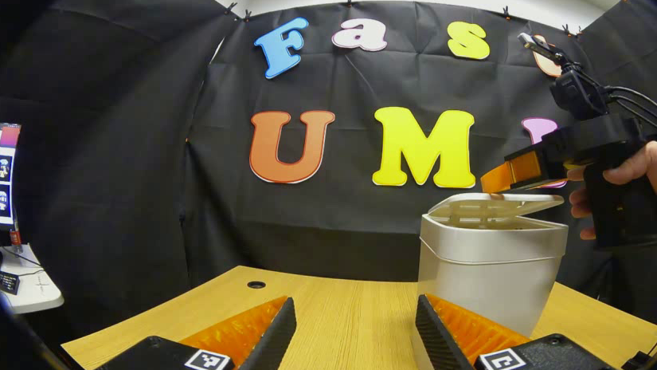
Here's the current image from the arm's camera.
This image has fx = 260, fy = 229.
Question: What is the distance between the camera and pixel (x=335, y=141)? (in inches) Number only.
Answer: 32.1

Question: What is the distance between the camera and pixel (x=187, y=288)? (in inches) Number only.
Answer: 29.9

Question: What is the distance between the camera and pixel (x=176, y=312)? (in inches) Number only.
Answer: 16.1

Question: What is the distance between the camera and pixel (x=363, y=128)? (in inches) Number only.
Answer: 31.8

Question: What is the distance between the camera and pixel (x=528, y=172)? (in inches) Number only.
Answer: 7.0

